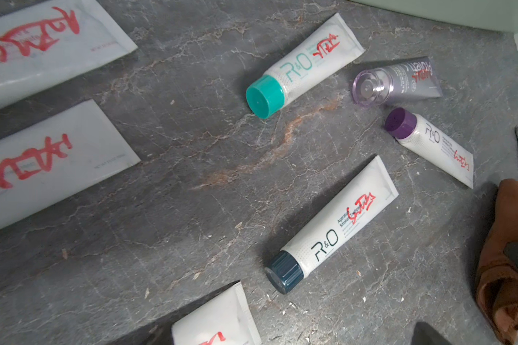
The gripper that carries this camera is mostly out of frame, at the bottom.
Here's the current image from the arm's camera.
the toothpaste tube at pixel (330, 226) distance along gripper axis: 11.8 cm
